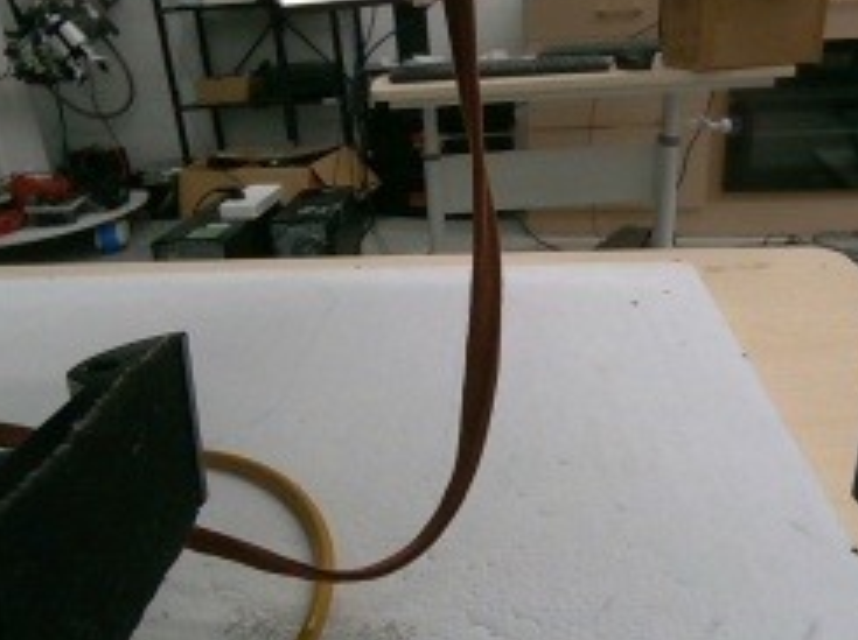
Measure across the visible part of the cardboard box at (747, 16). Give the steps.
Real size ≈ 29.5 cm
Endpoints: (662, 19), (823, 14)
Apparent size = √((823 - 662)² + (19 - 14)²) = 161 px
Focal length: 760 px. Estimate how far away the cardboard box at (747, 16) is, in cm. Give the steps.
Depth = focal length · real size / apparent size = 760 · 29.5 / 161 = 139.3 cm
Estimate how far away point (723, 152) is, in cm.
274.4
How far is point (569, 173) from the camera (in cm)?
196.5
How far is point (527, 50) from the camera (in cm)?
258.5
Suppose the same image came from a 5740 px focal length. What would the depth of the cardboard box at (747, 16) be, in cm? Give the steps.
Depth = focal length · real size / apparent size = 5740 · 29.5 / 161 = 1051.7 cm
